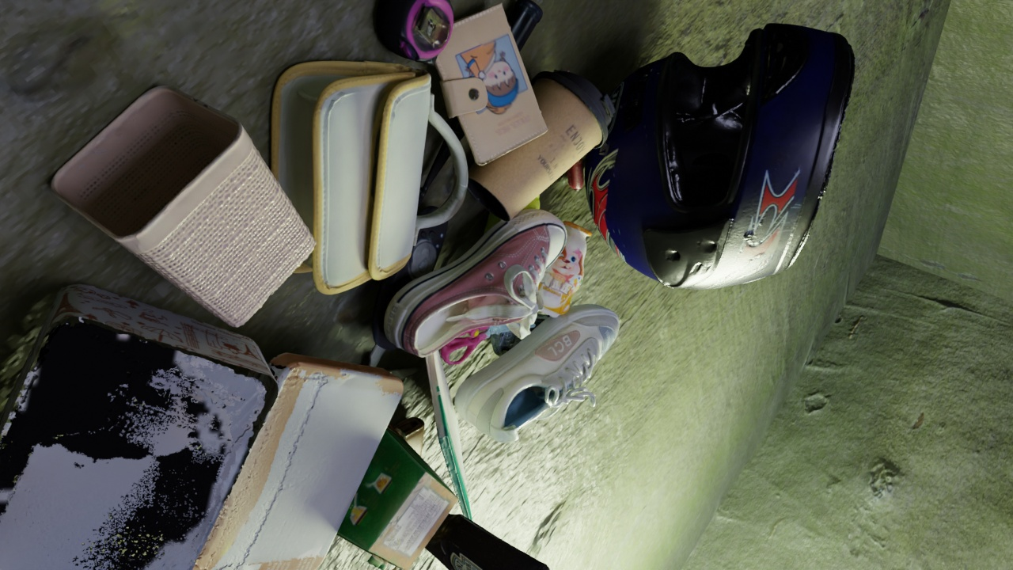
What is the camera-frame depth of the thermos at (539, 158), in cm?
69.2
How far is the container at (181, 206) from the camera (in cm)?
44.0
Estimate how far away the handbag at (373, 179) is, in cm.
56.4
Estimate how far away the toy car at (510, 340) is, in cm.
88.1
